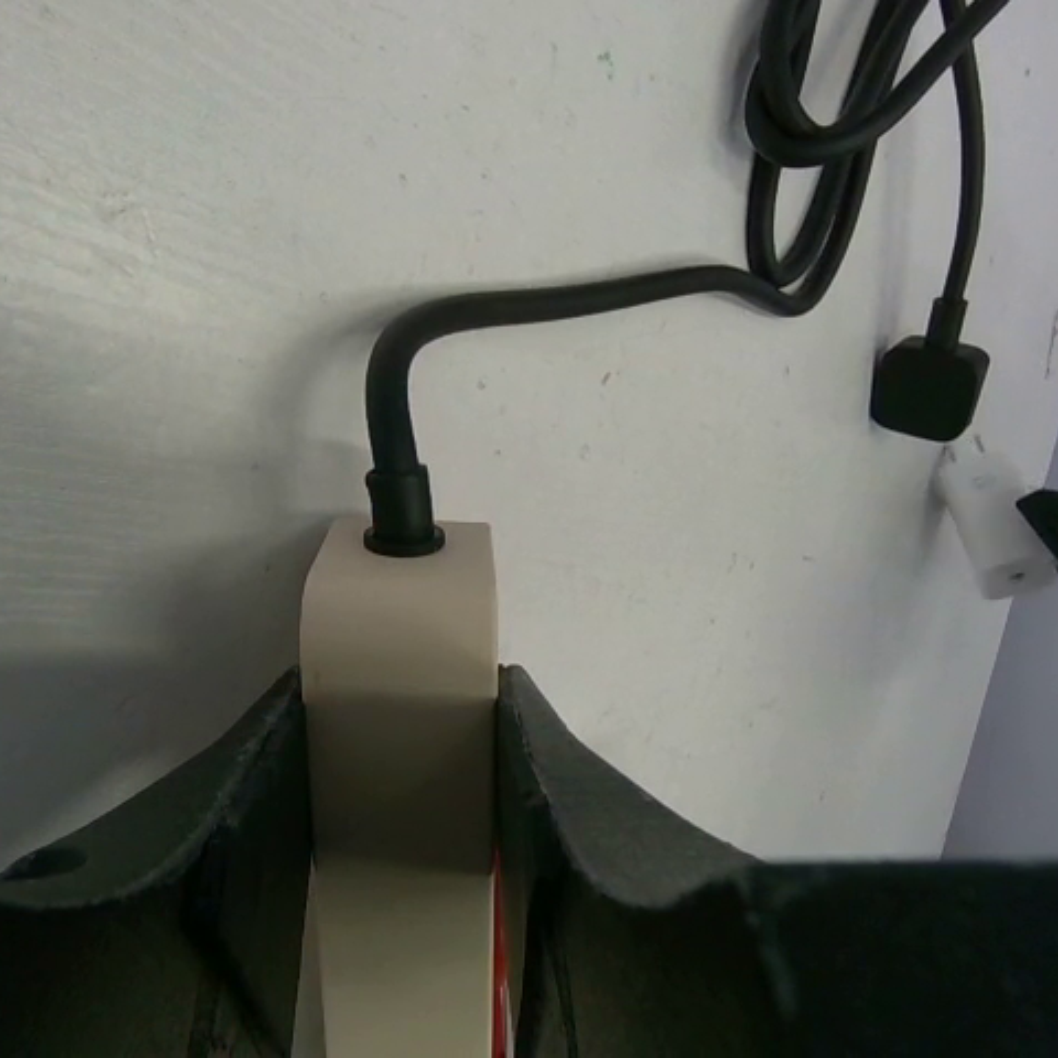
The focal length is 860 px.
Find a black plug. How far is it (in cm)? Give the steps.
Position in the image: (931, 375)
Edge pixels: (908, 435), (953, 302)
Apparent size = √((953 - 908)² + (435 - 302)²) = 140 px
Real size ≈ 5.2 cm
Depth = focal length × real size / apparent size = 860 × 5.2 / 140 = 31.9 cm
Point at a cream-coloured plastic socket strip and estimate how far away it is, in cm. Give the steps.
Position in the image: (395, 629)
Edge pixels: (311, 787), (492, 787)
Apparent size = 492 - 311 = 181 px
Real size ≈ 2.7 cm
Depth = focal length × real size / apparent size = 860 × 2.7 / 181 = 12.8 cm
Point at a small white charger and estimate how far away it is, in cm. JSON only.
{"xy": [979, 486], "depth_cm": 39.9}
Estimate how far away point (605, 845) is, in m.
0.077
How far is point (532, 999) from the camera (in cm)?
9.5
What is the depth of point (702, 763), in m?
0.297
